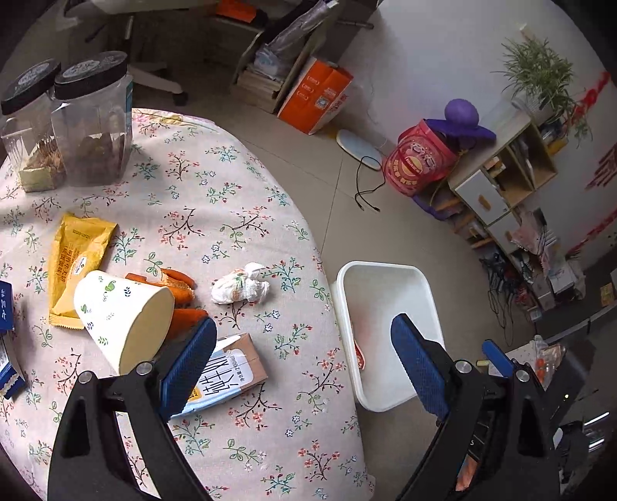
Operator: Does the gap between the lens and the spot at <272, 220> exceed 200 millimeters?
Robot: yep
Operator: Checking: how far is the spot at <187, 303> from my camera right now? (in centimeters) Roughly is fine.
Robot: about 22 centimeters
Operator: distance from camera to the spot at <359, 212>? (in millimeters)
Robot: about 856 millimeters
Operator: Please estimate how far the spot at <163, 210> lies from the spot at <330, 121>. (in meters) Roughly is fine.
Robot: about 1.15 meters
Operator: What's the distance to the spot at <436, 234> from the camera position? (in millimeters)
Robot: about 1103 millimeters
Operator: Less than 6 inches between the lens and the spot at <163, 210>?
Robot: nope
